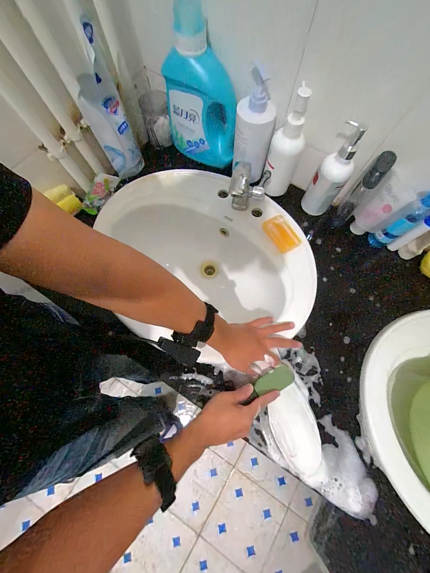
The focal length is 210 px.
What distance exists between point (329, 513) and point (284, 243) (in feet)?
4.028

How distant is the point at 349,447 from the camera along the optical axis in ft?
1.292

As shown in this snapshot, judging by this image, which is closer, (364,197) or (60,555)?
(60,555)

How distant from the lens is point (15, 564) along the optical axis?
0.201 metres

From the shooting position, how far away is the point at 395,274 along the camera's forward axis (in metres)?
0.491

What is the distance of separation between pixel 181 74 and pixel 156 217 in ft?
1.010

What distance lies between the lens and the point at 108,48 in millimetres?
494

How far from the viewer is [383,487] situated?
37.5 cm

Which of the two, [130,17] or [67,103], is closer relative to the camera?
[67,103]

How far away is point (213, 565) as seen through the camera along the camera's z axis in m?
0.906

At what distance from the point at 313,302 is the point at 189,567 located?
1.296 m

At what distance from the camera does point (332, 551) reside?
0.806 m

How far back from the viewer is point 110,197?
56.5 centimetres

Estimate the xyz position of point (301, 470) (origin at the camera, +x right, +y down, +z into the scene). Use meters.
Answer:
(0.158, 0.336, 0.376)

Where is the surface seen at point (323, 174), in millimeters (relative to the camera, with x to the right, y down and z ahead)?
(235, -240, 453)

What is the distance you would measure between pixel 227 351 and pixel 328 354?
22.8 centimetres

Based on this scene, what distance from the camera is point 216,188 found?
0.563 meters

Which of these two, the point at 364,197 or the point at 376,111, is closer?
the point at 376,111

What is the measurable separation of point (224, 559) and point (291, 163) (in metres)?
1.547

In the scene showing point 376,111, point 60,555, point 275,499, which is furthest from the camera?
point 275,499

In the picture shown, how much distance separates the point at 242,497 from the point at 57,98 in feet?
5.050

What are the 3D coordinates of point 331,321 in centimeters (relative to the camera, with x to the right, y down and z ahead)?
(26.3, 7.8, 46.5)

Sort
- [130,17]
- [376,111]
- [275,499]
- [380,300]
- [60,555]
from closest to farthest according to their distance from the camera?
1. [60,555]
2. [376,111]
3. [380,300]
4. [130,17]
5. [275,499]
